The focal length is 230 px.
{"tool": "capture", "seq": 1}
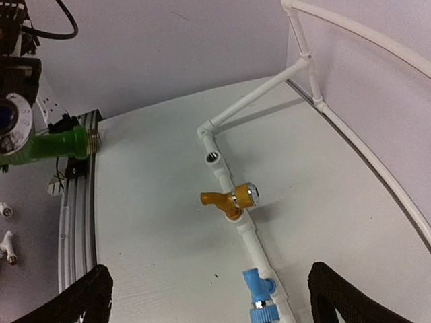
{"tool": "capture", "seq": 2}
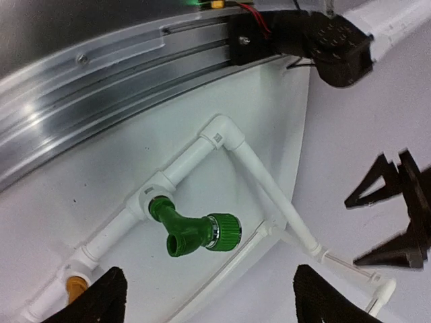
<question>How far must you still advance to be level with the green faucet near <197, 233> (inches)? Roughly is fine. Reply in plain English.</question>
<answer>About 3 in.</answer>
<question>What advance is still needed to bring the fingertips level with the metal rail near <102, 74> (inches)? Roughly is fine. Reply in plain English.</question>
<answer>The metal rail near <102, 74> is 6 in ahead.</answer>
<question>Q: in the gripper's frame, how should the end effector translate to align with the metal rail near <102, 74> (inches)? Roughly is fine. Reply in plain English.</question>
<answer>Jog 4 in to the left and 3 in up.</answer>
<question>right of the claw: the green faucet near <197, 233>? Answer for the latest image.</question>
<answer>no</answer>
